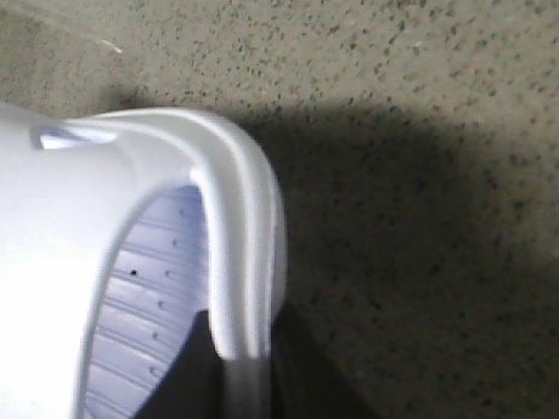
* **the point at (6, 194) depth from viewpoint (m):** 0.128
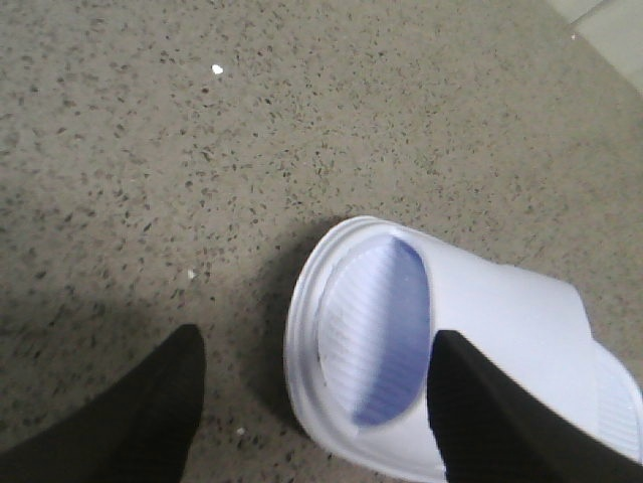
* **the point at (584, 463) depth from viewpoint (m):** 0.067
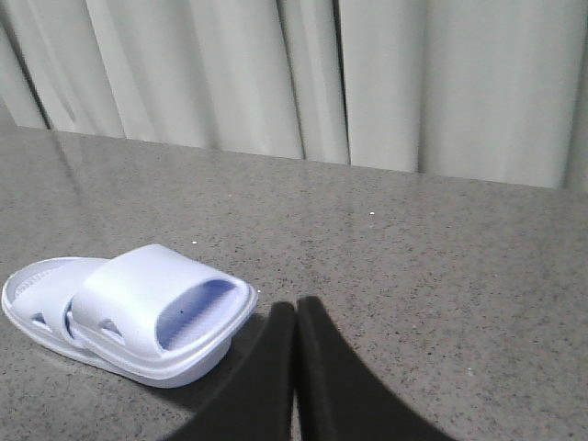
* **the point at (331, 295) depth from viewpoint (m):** 0.425
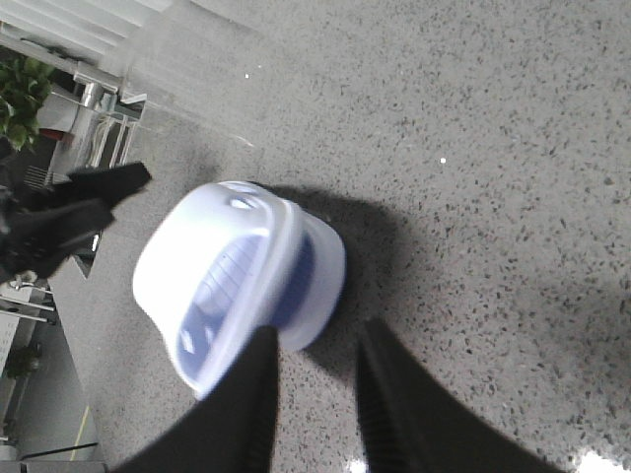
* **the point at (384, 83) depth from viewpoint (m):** 0.314
